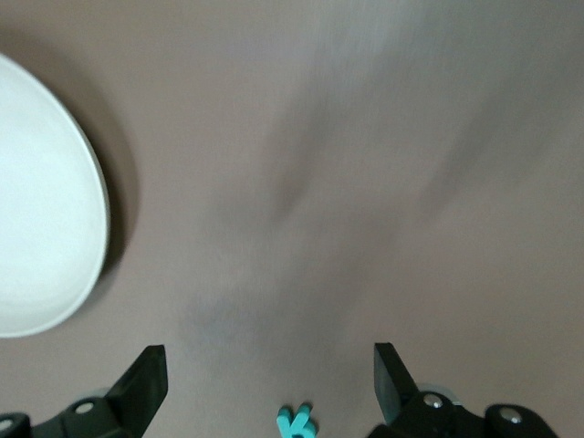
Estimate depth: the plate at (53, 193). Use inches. 9.6 inches
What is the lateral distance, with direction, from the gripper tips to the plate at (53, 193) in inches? left: 6.1 inches
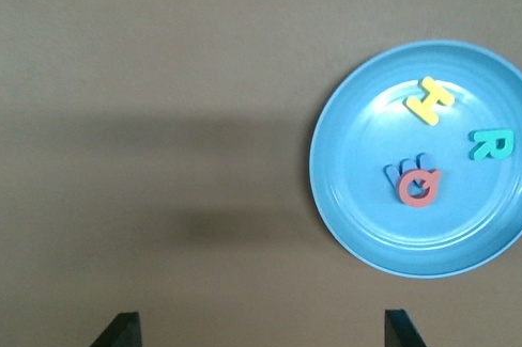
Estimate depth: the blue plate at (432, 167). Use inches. 14.0 inches
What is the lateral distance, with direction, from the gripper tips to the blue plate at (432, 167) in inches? right: 5.3 inches
